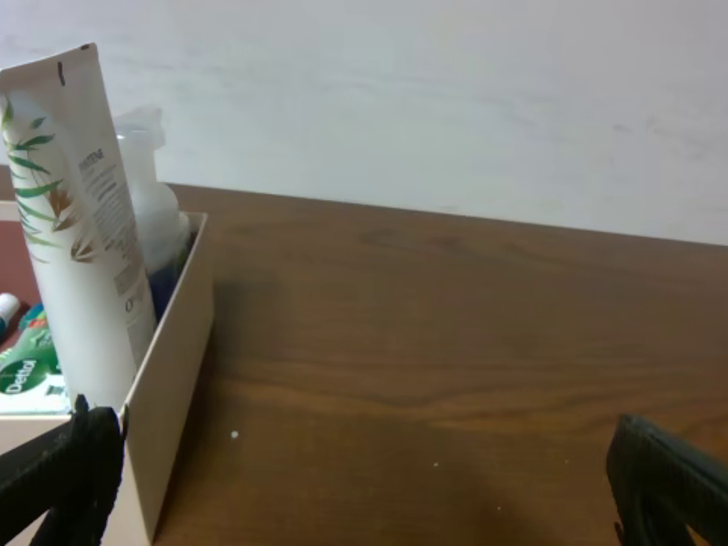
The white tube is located 5.9 in from the end effector's fingertips.
